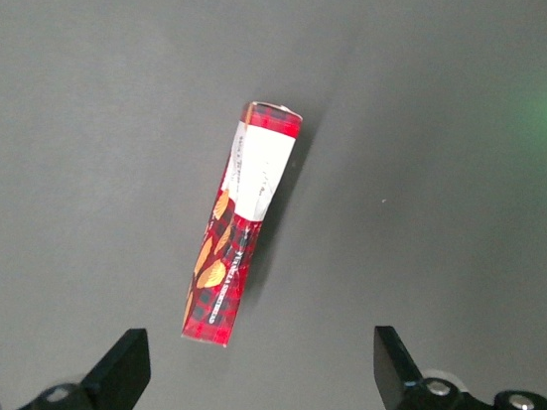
**Point to the red cookie box, then give the depth in mm.**
[241, 223], 317 mm

